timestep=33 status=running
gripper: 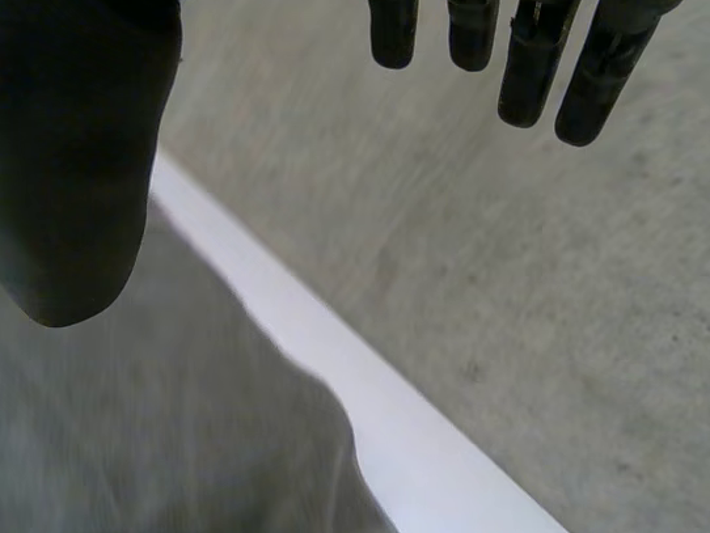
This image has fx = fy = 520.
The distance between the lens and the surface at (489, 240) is 26.0 inches.
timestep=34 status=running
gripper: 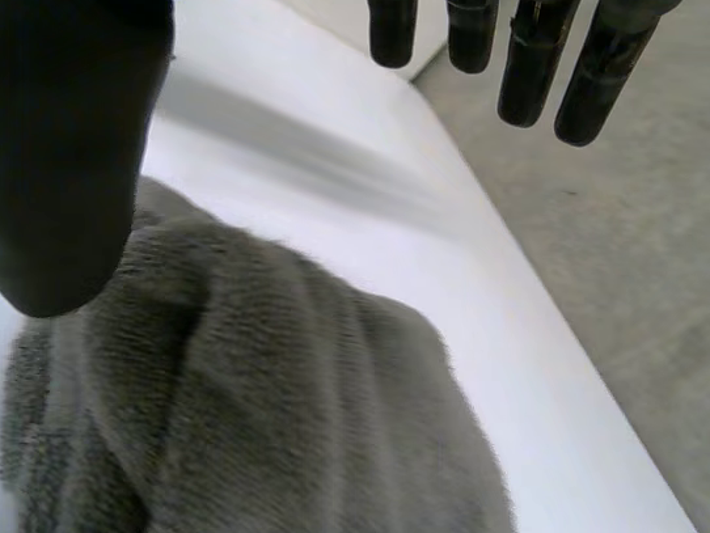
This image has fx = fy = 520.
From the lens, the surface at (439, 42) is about 33.2 inches away.
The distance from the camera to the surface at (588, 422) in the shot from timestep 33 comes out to 24.2 inches.
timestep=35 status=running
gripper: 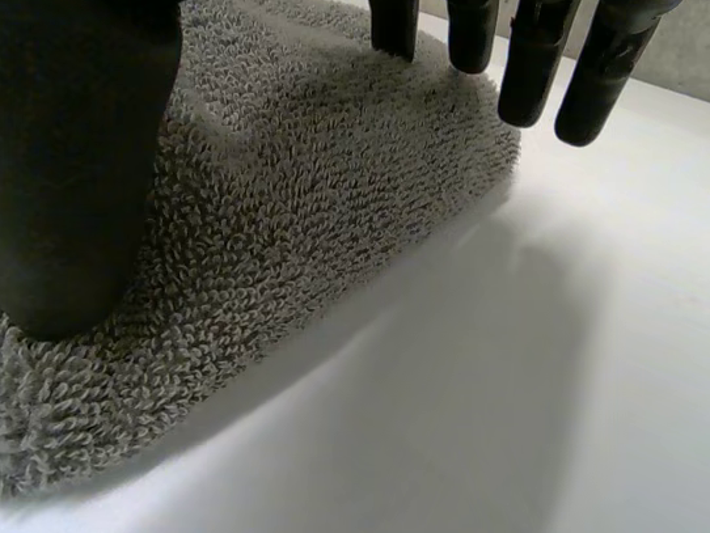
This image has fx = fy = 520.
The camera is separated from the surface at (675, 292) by 10.1 inches.
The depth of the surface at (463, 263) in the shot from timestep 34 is 21.0 inches.
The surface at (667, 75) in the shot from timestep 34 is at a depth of 23.9 inches.
